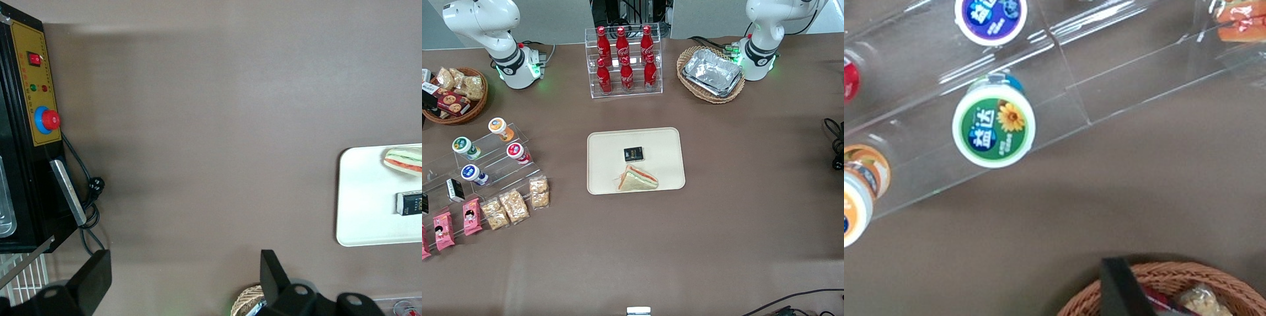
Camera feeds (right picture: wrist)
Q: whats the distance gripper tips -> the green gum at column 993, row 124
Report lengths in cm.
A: 16.0 cm.
